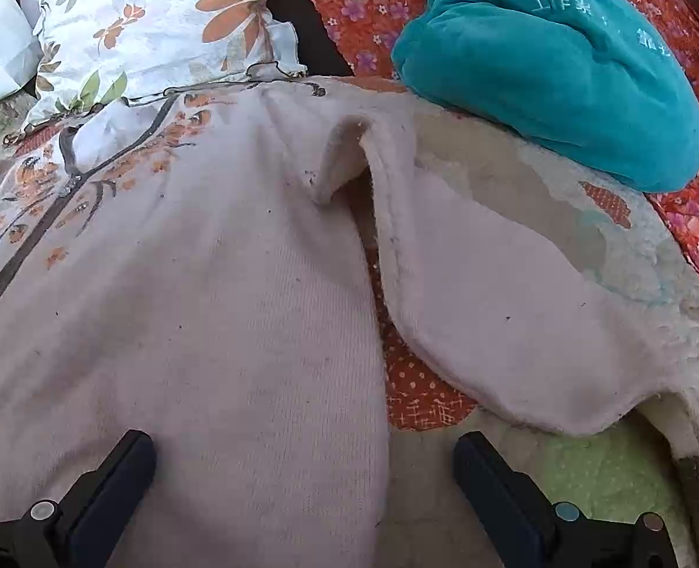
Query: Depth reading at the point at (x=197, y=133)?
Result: 9.9 in
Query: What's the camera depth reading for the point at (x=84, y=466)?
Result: 3.1 in
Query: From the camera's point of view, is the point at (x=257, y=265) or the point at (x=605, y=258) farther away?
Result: the point at (x=605, y=258)
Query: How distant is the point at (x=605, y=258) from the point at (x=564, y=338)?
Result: 4.5 in
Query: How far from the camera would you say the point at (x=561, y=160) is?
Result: 11.3 in
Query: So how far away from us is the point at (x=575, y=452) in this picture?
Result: 4.1 in
